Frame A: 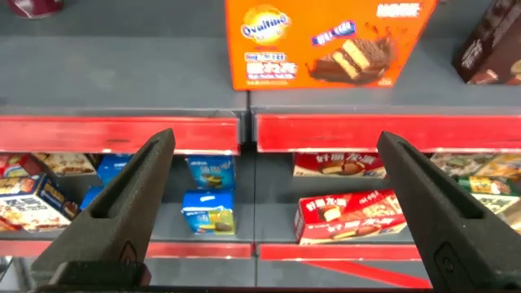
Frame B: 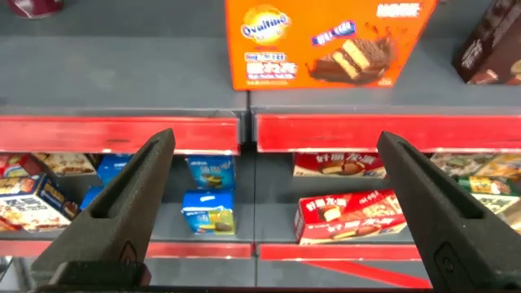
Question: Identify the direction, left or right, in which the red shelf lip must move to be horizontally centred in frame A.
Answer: right

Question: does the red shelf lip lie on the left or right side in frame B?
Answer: left

